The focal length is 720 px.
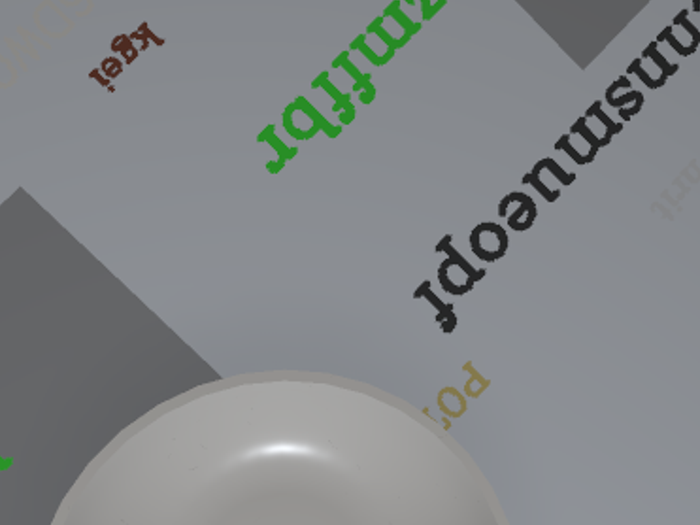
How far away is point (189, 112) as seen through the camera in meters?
0.232

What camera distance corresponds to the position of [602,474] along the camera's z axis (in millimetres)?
238

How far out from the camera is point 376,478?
22.1 centimetres

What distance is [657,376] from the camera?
0.243m

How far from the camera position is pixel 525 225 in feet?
0.795

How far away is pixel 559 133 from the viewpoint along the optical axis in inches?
9.71

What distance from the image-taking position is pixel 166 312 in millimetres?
226

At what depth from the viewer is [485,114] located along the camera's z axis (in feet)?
0.801
